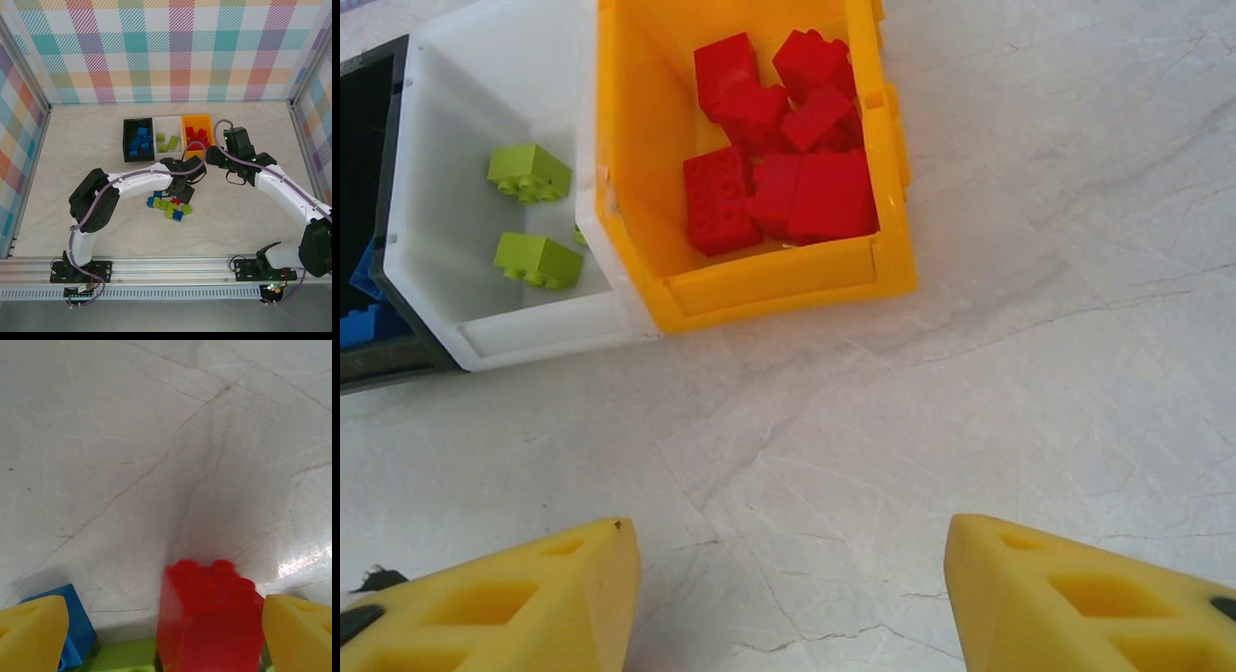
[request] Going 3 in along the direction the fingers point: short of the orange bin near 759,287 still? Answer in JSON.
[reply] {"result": true}
